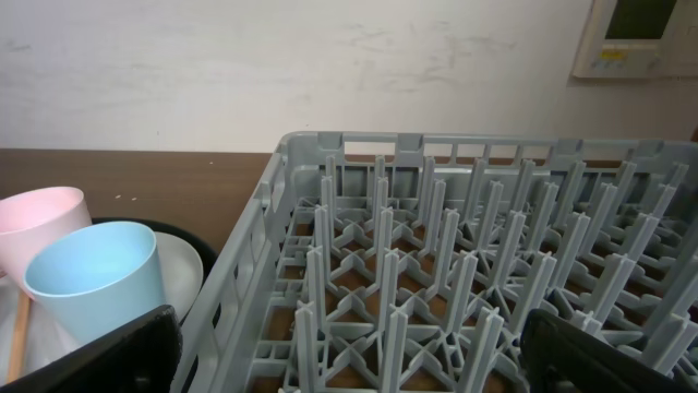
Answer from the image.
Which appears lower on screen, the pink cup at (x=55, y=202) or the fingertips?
the fingertips
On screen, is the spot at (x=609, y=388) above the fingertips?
no
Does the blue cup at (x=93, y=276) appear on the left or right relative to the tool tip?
left
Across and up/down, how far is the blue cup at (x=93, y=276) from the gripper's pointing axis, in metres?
0.197 m left, then 0.099 m down
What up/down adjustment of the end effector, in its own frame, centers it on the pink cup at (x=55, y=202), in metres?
0.066 m down
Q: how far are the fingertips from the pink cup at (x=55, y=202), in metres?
0.343 m
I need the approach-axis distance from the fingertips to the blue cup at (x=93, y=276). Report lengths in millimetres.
148 mm
